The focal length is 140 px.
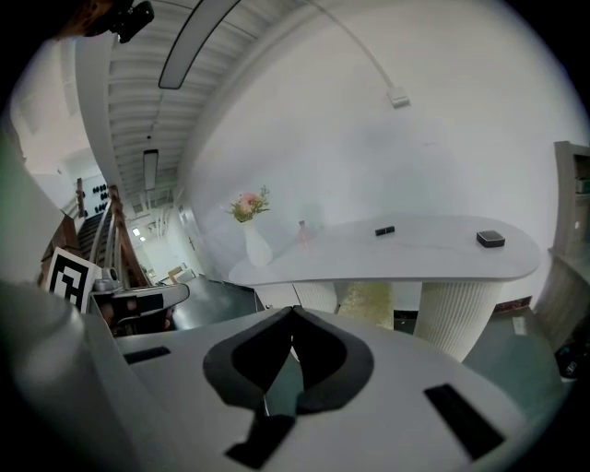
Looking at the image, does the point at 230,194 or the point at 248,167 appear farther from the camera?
the point at 230,194

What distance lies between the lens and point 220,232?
174.6 centimetres

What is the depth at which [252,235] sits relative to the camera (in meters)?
0.545

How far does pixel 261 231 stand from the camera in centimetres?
125.8

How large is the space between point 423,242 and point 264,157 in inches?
41.84

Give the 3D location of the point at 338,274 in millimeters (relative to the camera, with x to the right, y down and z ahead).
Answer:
(110, 95, 338)

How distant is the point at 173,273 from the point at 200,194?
479.7 cm

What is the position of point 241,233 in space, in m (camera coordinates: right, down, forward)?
(-0.592, -0.037, 1.461)

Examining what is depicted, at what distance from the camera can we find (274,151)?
88.2 cm

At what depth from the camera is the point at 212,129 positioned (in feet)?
3.817

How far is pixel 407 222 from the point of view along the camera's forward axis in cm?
48.7

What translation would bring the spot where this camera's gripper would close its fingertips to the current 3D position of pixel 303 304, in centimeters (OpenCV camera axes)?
(4.1, 22.3, 42.9)

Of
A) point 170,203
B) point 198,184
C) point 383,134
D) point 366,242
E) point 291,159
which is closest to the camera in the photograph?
point 366,242

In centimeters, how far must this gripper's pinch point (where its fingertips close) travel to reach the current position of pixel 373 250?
37.3

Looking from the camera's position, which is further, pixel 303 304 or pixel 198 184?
pixel 198 184

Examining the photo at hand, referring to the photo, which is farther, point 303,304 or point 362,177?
point 362,177

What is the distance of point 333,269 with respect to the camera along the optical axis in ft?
1.212

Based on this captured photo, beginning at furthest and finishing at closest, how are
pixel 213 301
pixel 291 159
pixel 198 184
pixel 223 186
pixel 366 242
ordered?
pixel 213 301
pixel 198 184
pixel 223 186
pixel 291 159
pixel 366 242

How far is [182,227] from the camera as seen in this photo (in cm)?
296.7

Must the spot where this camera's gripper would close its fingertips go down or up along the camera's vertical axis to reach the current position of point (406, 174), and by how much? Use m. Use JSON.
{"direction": "up", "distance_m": 0.350}

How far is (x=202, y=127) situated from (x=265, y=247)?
1.857 m

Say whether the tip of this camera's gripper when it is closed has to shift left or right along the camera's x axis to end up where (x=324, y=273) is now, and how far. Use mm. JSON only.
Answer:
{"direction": "right", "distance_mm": 87}

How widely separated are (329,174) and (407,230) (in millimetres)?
507

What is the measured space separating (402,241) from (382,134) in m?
0.535

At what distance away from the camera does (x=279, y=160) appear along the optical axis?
0.887m

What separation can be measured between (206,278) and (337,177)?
384.2 centimetres

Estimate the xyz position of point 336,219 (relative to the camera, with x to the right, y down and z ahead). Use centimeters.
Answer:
(25.2, -10.4, 82.1)
